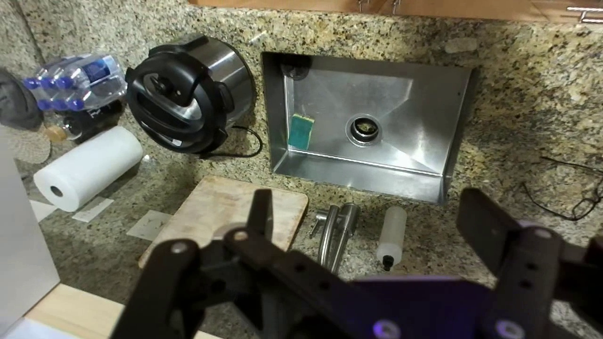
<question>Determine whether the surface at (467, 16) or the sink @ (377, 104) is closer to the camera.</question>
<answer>The surface at (467, 16)</answer>
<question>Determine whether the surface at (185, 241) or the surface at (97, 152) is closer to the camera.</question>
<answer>The surface at (185, 241)</answer>
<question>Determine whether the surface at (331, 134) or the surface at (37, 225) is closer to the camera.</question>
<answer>The surface at (37, 225)</answer>
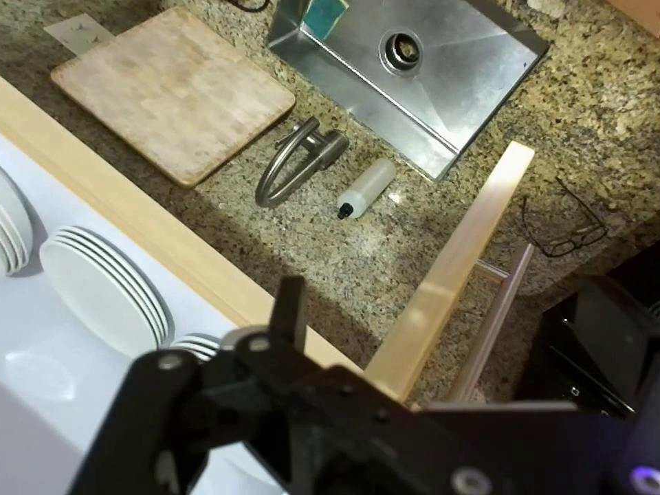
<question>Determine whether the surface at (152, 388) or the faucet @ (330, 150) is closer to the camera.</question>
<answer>The surface at (152, 388)</answer>
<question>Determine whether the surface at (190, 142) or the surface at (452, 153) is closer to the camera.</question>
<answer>The surface at (190, 142)</answer>
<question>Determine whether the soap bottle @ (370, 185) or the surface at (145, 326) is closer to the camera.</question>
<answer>The surface at (145, 326)</answer>
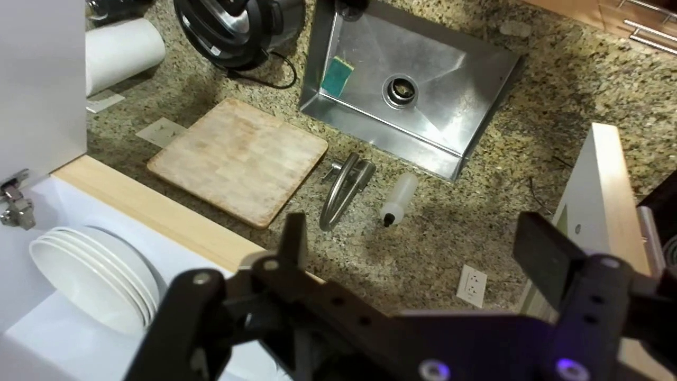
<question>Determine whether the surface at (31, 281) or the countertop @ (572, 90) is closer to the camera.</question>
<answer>The surface at (31, 281)</answer>
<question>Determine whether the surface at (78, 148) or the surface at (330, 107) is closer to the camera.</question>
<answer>The surface at (78, 148)</answer>
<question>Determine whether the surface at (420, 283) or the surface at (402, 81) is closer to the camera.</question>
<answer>The surface at (420, 283)</answer>
